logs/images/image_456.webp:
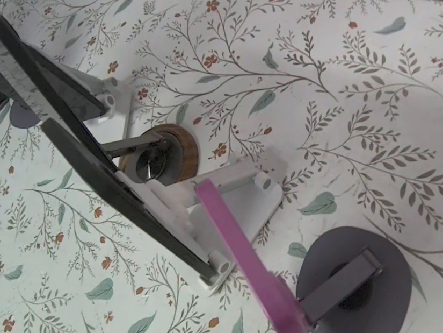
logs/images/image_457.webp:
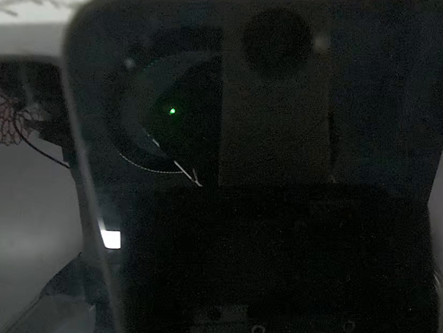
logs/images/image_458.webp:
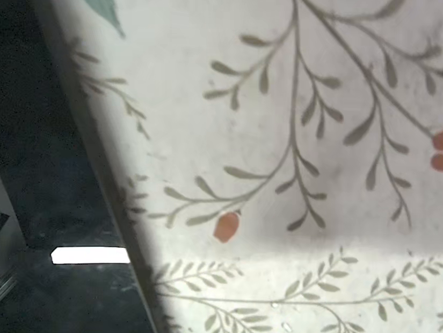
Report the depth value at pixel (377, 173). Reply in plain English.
It's 11.0 centimetres away.
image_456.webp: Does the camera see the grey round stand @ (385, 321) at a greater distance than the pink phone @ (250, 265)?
Yes.
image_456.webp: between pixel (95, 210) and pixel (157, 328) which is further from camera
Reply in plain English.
That's pixel (95, 210).
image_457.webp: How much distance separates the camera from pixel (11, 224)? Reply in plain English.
Roughly 10.4 centimetres from the viewpoint.
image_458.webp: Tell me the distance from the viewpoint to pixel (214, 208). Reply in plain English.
Roughly 12.3 centimetres.
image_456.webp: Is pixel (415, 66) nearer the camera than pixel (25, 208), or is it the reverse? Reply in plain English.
Pixel (415, 66), it seems.
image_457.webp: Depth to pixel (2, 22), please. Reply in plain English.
9.8 centimetres.
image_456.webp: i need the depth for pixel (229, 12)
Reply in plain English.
Maybe 42.3 centimetres.
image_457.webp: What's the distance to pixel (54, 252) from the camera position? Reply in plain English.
Depth: 9.8 centimetres.
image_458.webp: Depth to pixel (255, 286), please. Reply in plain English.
Roughly 12.8 centimetres.
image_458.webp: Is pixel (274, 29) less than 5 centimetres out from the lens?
No.
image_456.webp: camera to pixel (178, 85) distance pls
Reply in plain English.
I'd say 42.1 centimetres.
